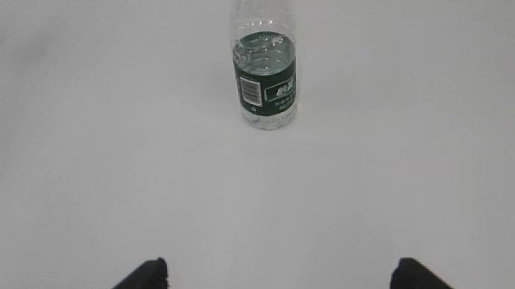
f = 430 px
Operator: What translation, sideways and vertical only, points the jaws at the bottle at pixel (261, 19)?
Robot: left by 0.006 m, up by 0.050 m
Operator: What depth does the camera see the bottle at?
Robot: 0.359 m
